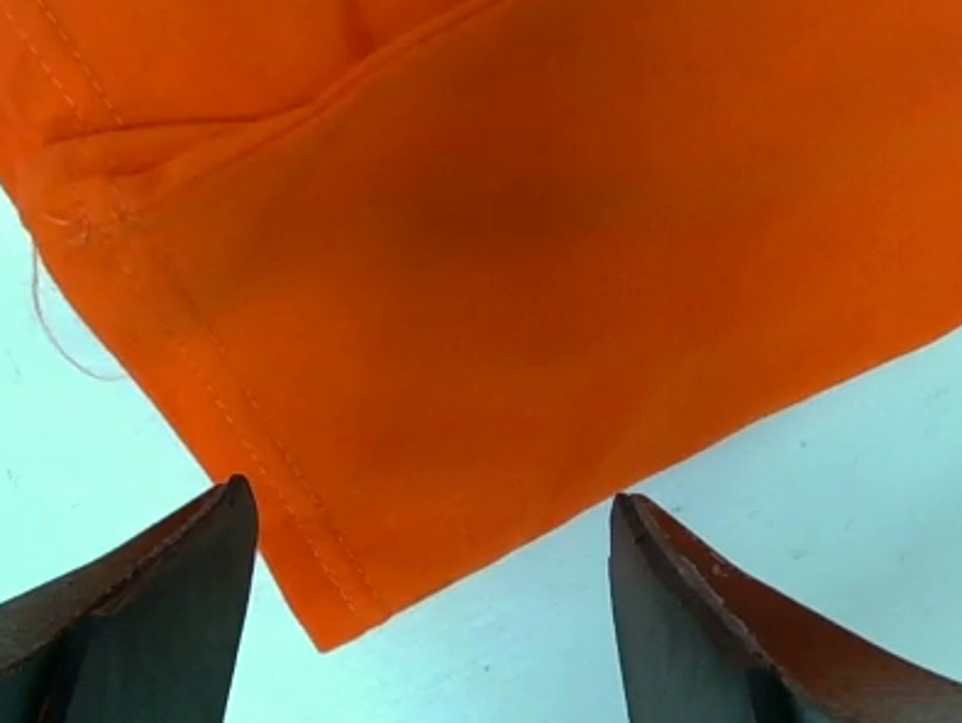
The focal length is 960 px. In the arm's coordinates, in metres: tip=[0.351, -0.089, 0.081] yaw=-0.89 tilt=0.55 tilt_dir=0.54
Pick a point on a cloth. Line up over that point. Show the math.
Cloth: pixel (474, 157)
Where the gripper would land: (417, 382)
Gap right in the picture ≈ 0.012 m
Gap up in the picture ≈ 0.048 m
Picture right, in the arm's axes = (cos(yaw), sin(yaw)) = (cos(-0.89), sin(-0.89)) = (0.629, -0.777)
Picture up, in the arm's axes = (-sin(yaw), cos(yaw)) = (0.777, 0.629)
Move = gap right * picture right + gap up * picture up = 0.012 * (0.629, -0.777) + 0.048 * (0.777, 0.629) = (0.045, 0.021) m
New position = tip + move = (0.351, -0.089) + (0.045, 0.021) = (0.396, -0.068) m
Distance to move = sqrt(0.045^2 + 0.021^2) = 0.050 m
Lined up before the move (within 0.02 m)? 0.050 >= 0.02, so no
